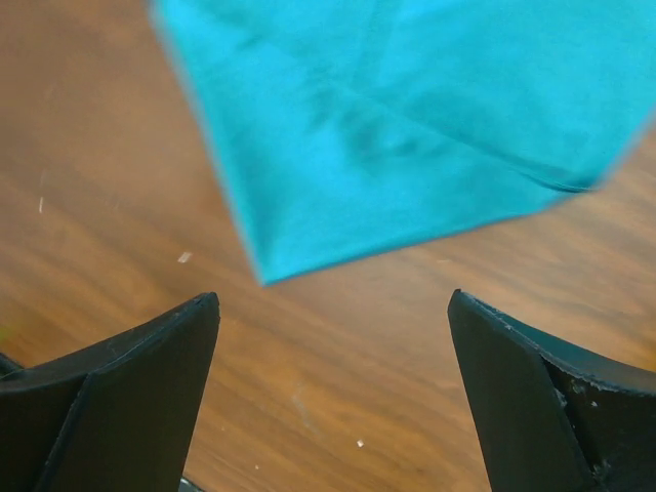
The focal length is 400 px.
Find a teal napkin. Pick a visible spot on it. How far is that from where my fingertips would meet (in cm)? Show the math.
Where the fingertips would meet: pixel (332, 301), depth ≈ 14.9 cm
Teal napkin: pixel (372, 127), depth ≈ 26.3 cm
Ahead = object depth - fingertip depth = 26.3 - 14.9 = 11.4 cm
Right of the fingertips ≈ 2.5 cm
Down from the fingertips ≈ -9.9 cm
Distance = √(ahead² + right² + down²) = √(11.4² + 2.5² + (-9.9)²) = 15.3 cm
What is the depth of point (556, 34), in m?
0.22
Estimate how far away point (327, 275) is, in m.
0.30
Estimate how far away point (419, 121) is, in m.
0.25
